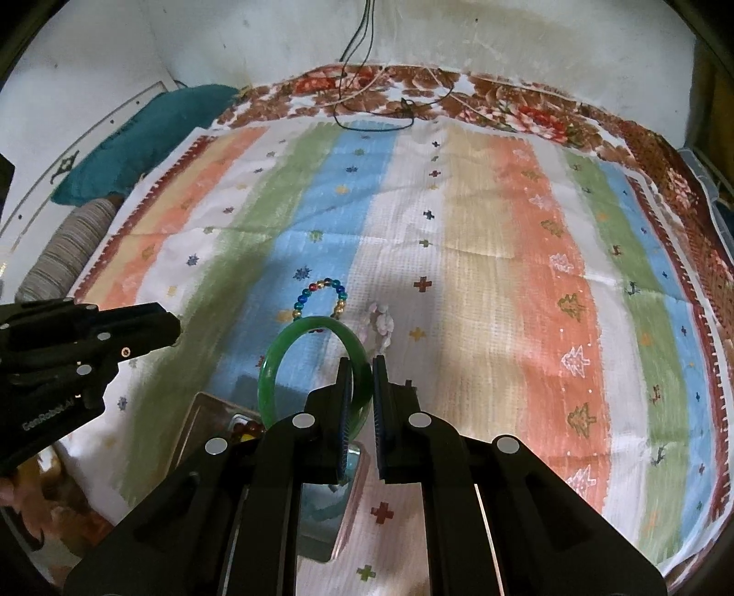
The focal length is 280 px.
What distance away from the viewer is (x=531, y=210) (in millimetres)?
368

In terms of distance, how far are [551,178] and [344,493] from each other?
1.929 ft

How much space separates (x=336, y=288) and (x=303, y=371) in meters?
0.099

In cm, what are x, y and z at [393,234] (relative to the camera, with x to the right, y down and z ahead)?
(3.5, -8.3, 35.0)

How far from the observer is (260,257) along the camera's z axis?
1.159 feet

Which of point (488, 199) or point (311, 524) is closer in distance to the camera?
point (311, 524)

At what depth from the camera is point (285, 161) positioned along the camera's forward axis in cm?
48.8

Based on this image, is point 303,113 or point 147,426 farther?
point 303,113

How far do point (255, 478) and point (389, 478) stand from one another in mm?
36

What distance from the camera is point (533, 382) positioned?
23.5 centimetres

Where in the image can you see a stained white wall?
[504, 41]

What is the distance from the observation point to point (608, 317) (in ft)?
0.855

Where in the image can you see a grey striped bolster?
[69, 247]

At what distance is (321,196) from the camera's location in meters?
0.414

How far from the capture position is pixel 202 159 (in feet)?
1.850

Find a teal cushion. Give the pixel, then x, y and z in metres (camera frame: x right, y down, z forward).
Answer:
[152,133], at (-0.626, -0.485, 0.536)

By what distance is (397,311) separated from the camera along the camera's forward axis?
29.0 cm

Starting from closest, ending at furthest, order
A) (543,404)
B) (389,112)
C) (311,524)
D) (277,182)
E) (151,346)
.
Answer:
(151,346), (311,524), (543,404), (277,182), (389,112)

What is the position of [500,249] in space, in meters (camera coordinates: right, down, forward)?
(0.170, -0.063, 0.324)

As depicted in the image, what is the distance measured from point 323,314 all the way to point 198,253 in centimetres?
23.5
